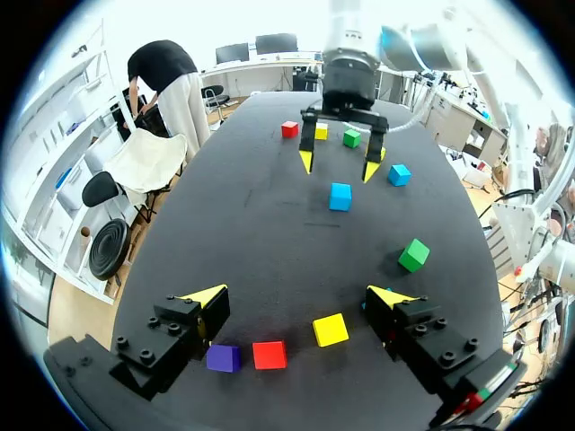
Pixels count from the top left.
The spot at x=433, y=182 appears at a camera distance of 34 cm.
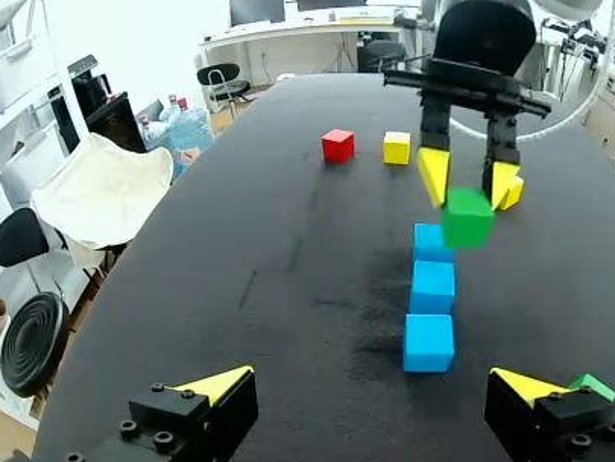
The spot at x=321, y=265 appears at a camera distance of 28 cm.
